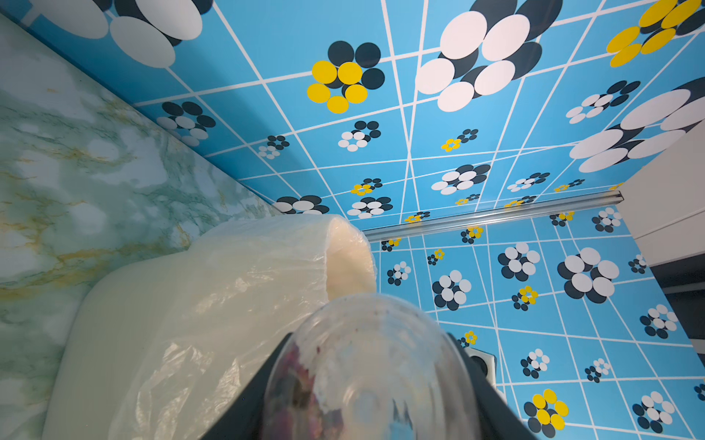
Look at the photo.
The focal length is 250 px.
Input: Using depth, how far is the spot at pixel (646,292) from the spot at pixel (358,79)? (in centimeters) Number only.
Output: 85.4
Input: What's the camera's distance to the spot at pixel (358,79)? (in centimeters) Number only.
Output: 34.8
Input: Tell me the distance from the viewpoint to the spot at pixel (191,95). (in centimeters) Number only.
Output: 34.8
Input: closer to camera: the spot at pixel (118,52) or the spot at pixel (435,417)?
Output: spot at pixel (435,417)
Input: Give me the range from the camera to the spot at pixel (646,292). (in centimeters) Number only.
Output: 62.1
